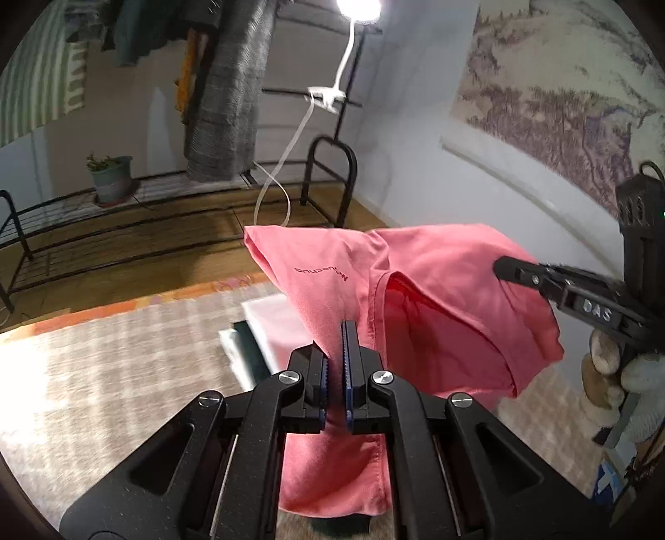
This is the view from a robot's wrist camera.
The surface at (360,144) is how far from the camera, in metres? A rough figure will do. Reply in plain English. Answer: The surface at (360,144) has a depth from the camera of 1.21 metres.
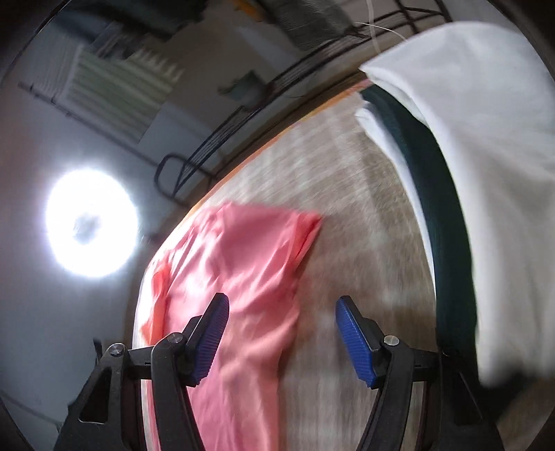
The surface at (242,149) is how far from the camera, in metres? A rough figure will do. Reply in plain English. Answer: The surface at (242,149) has a depth from the camera of 1.04 metres.
